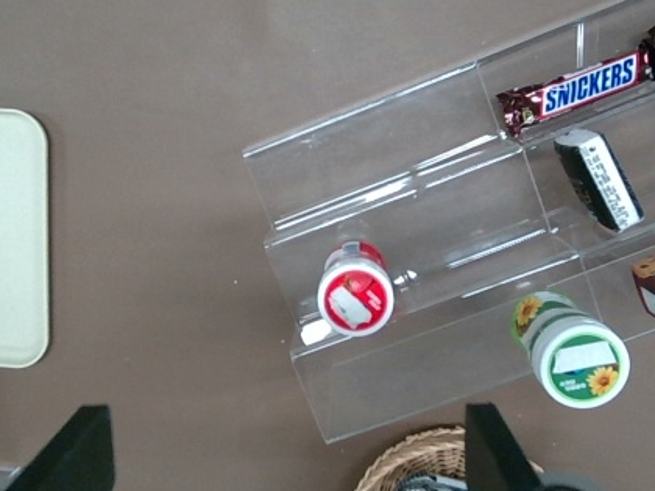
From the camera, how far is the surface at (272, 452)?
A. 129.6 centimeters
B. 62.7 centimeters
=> B. 62.7 centimeters
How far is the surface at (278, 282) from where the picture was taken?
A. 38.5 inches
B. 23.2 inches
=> B. 23.2 inches
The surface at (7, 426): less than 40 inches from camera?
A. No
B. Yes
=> B. Yes
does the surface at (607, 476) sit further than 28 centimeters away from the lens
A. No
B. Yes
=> B. Yes
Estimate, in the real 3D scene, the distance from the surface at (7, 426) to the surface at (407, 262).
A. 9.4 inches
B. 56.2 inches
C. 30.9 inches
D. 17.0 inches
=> D. 17.0 inches
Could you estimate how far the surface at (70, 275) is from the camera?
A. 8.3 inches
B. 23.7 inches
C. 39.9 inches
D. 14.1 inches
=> B. 23.7 inches
